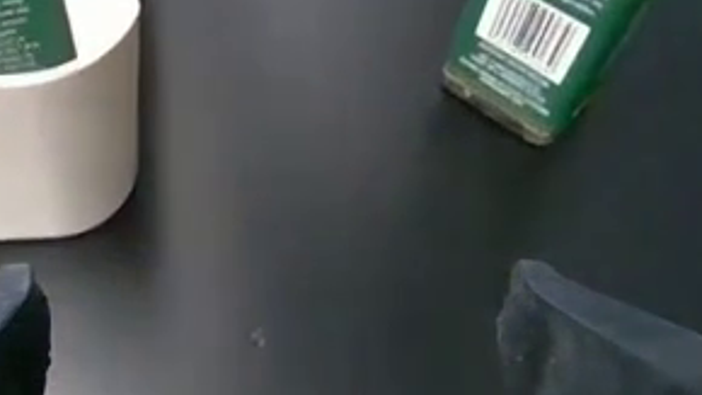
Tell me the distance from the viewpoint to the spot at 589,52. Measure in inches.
About 9.0 inches from the camera.
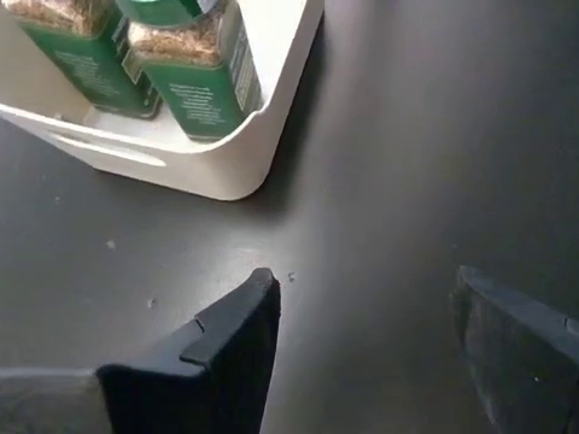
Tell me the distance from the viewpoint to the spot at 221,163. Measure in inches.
About 7.1 inches from the camera.
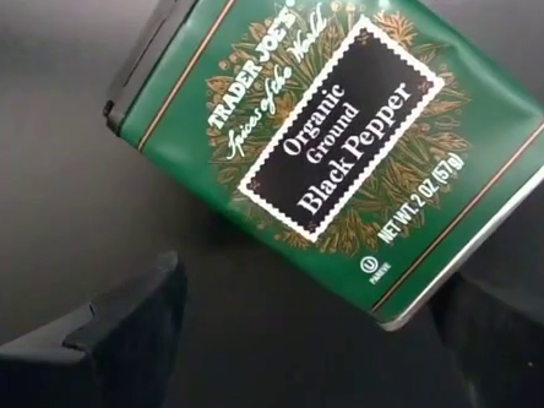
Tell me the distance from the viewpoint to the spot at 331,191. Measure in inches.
About 3.2 inches from the camera.
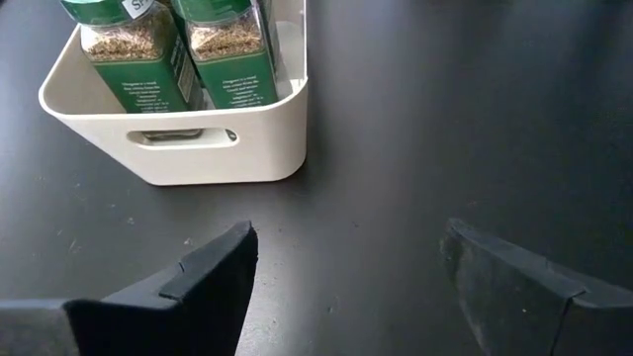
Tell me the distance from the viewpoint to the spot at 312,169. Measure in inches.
About 9.3 inches from the camera.
